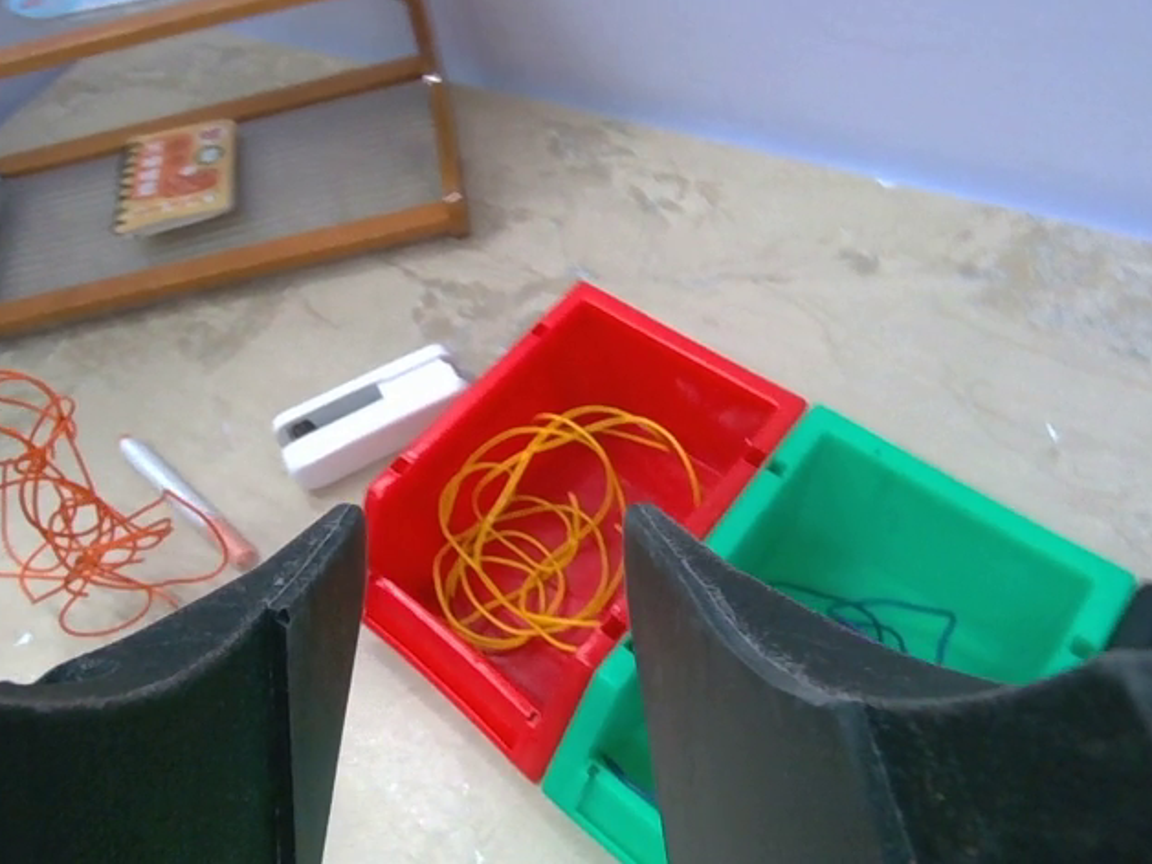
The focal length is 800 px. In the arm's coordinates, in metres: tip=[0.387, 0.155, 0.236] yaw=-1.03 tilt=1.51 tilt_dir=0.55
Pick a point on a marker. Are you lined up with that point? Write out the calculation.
Marker: at (138, 452)
Spot straight below the gripper: (580, 744)
Gap right in the image ≈ -0.245 m
Gap up in the image ≈ 0.181 m
Image right, in the arm's axes = (cos(yaw), sin(yaw)) = (cos(-1.03), sin(-1.03)) = (0.515, -0.857)
Image up, in the arm's axes = (-sin(yaw), cos(yaw)) = (0.857, 0.515)
Move = gap right × image right + gap up × image up = -0.245 × (0.515, -0.857) + 0.181 × (0.857, 0.515) = (0.029, 0.303) m
Goal = tip + move = (0.387, 0.155) + (0.029, 0.303) = (0.416, 0.458) m
Distance to move = √(0.029² + 0.303²) = 0.304 m
Lined up (within 0.02 m)? 0.304 ≥ 0.02, so no
